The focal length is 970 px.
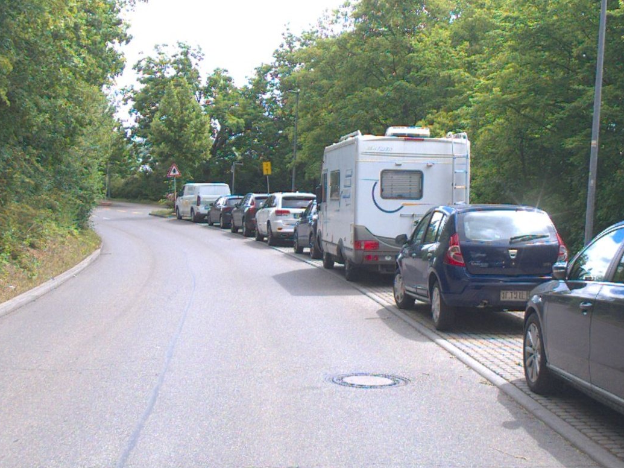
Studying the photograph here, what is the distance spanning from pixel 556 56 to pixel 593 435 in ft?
64.0

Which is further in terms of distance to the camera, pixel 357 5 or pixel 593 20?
pixel 357 5

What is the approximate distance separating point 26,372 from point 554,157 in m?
18.7

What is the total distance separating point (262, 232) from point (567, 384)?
90.5 feet

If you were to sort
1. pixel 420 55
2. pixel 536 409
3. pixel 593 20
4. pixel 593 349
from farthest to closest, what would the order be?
pixel 420 55 > pixel 593 20 > pixel 536 409 > pixel 593 349

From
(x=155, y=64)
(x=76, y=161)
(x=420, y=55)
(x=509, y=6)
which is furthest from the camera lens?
(x=155, y=64)

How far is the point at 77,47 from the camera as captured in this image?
61.1 ft

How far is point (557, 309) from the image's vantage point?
7.58m

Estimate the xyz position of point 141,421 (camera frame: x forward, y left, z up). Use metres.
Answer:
(7.04, 1.22, -1.28)

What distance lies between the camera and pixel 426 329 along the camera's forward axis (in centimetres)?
1228

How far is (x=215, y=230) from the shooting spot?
4456cm

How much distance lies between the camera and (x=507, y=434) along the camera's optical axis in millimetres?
6795

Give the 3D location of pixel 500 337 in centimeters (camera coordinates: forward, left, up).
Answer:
(1150, -223, -116)

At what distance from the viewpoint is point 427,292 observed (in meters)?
13.1

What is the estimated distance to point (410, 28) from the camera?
1724 inches

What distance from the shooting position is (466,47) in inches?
1543

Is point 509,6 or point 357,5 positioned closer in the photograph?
point 509,6

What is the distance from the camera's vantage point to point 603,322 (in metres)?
6.61

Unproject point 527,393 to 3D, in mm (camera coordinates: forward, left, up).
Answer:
(8066, -1783, -1255)

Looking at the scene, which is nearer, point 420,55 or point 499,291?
point 499,291

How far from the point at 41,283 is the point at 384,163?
21.7 ft

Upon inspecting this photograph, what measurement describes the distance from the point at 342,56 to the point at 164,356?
3794 cm

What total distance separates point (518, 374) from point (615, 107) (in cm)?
1088
